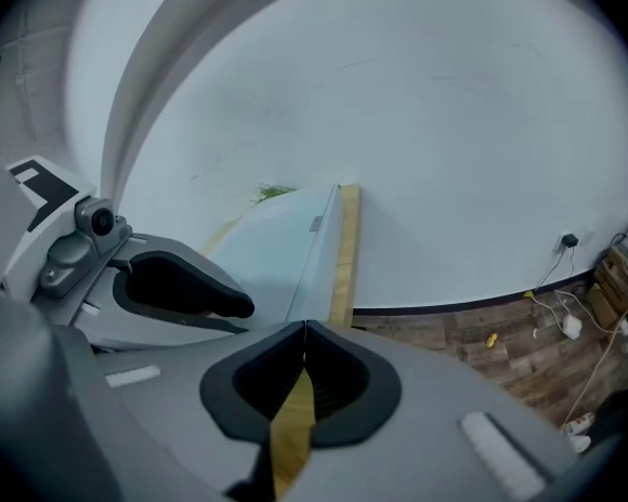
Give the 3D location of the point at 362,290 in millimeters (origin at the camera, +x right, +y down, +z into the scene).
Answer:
(227, 187, 751)

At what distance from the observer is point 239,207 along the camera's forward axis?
0.626 metres

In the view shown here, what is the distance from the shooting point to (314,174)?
18.22 inches

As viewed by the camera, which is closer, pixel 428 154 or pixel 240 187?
pixel 428 154

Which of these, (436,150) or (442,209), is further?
(442,209)

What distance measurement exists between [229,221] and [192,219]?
30.1cm

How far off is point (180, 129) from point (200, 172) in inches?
8.13

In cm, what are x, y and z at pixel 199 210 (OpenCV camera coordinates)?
(-57.7, -20.3, 71.0)

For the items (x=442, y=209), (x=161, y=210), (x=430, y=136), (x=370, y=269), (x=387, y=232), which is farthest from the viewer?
(x=161, y=210)

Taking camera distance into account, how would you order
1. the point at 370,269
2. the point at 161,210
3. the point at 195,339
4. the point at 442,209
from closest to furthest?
1. the point at 195,339
2. the point at 442,209
3. the point at 370,269
4. the point at 161,210

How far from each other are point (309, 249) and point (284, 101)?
440 mm

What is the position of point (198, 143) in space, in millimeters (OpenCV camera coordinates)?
(-441, -412, 474)

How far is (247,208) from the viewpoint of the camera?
618 millimetres

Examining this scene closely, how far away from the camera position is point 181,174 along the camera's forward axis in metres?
0.594

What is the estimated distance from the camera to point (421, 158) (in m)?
0.347

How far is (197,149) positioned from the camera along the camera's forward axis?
493mm

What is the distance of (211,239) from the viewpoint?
0.626 meters

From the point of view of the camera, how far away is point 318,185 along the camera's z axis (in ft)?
1.578

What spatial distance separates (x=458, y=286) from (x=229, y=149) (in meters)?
1.037

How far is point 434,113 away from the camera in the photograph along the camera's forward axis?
0.871 ft

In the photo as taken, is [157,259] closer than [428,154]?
Yes

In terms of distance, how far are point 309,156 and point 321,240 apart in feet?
1.193

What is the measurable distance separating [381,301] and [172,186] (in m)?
1.228
